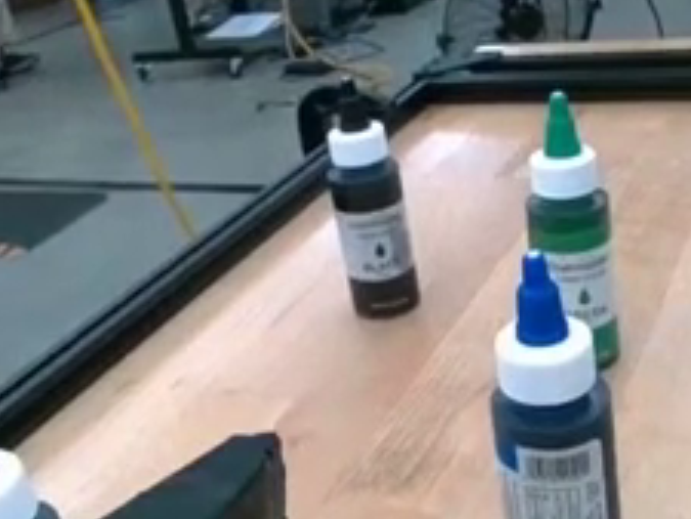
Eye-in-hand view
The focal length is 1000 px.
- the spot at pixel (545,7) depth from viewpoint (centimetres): 335.7
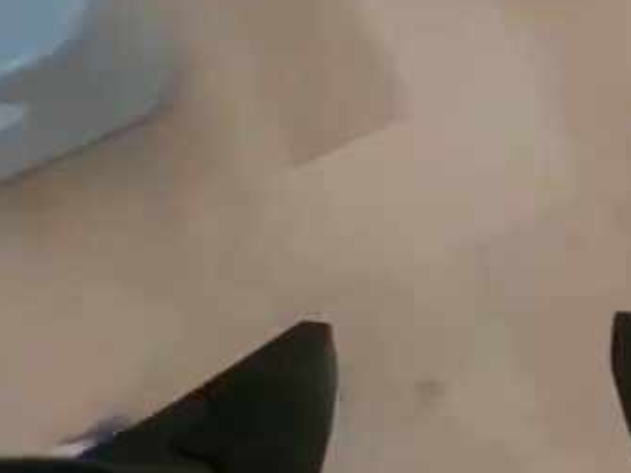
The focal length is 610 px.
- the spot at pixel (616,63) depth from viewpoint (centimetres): 20.3
